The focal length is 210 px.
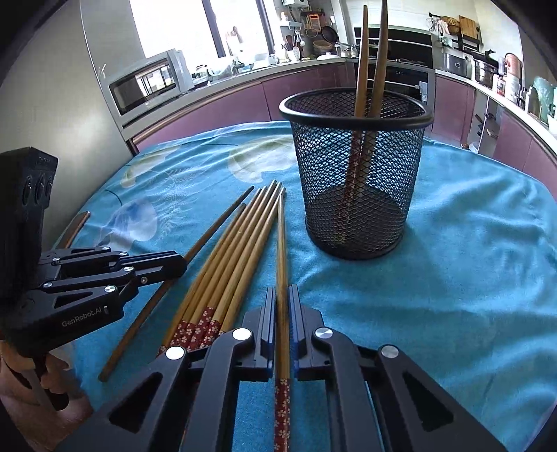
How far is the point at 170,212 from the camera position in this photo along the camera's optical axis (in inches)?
9.05

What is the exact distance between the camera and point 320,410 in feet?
0.28

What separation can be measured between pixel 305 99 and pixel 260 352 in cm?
15.0

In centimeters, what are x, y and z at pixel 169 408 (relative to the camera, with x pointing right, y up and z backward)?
(-3.3, -5.0, -4.2)

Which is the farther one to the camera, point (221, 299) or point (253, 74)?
point (253, 74)

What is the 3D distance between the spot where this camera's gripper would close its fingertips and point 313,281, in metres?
0.03

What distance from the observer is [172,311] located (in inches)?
5.60

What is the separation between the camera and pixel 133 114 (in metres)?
0.62

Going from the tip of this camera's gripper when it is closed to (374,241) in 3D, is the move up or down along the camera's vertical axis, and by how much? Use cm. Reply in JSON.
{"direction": "up", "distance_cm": 3.6}

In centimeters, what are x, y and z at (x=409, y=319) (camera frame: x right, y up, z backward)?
(7.7, -4.7, -10.4)

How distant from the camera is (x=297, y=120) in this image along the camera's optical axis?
89mm

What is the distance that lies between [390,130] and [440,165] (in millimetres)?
202

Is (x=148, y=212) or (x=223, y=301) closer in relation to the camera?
(x=223, y=301)

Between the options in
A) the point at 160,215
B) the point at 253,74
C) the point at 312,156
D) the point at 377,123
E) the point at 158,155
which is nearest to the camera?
the point at 377,123

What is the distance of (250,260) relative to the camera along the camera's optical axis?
0.15m

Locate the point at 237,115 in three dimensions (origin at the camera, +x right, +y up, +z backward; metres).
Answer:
(-0.197, 0.592, -0.869)

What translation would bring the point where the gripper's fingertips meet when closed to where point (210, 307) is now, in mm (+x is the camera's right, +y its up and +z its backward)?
(-48, -9, -4)

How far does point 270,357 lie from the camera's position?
7.3 centimetres

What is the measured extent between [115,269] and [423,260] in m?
0.23

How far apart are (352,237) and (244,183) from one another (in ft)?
0.49

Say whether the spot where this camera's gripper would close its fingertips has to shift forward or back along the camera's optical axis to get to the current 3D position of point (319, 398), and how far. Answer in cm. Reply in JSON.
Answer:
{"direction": "back", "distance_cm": 4.0}

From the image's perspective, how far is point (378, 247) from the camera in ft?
0.44

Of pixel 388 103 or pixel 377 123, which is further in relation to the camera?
pixel 388 103

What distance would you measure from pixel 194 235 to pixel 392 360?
188 mm

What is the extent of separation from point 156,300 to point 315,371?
0.13 meters

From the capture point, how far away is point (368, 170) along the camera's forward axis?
0.10 metres

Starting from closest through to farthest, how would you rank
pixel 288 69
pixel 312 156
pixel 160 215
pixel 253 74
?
1. pixel 312 156
2. pixel 160 215
3. pixel 253 74
4. pixel 288 69
